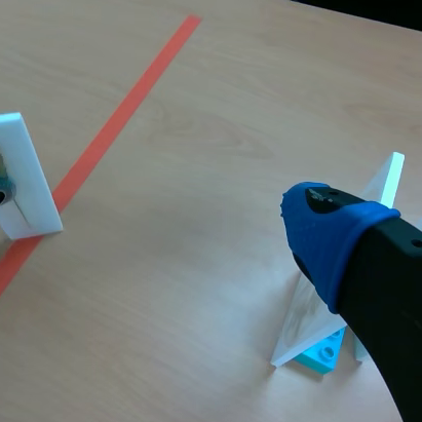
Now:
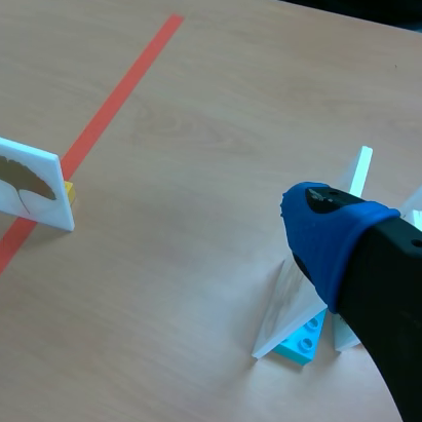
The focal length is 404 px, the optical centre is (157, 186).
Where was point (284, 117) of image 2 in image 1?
[303, 120]
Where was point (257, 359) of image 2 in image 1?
[276, 368]
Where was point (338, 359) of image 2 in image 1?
[359, 369]
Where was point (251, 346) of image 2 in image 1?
[269, 354]
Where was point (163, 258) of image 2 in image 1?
[180, 261]
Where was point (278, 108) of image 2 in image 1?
[297, 111]
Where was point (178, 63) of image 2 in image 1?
[195, 64]
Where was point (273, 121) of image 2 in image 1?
[292, 124]
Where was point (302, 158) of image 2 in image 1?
[321, 162]
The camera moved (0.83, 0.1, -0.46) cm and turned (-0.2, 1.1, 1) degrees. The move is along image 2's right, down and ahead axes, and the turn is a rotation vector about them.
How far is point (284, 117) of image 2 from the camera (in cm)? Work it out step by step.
Same point in image 1: (303, 120)
Lens distortion: small
Without the rotation = (303, 120) rotated by (0.2, -1.1, -1) degrees = (293, 117)
Parallax in x = 293 - 284 = 9 px, too small to triangulate
Depth: about 44.5 cm
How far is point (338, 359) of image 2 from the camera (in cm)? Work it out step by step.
Same point in image 1: (359, 369)
Lens distortion: small
Without the rotation = (359, 369) rotated by (0.2, -1.1, -1) degrees = (352, 362)
Parallax in x = 352 - 338 = 14 px
Pixels from centre = 352 - 157 = 195 px
Depth = (focal length * move right - pixels from centre * move ahead) / parallax = (404 * 0.83 - 195 * (-0.46)) / 14 = (335.32 - (-89.7)) / 14 = 425.02 / 14 = 30.4 cm
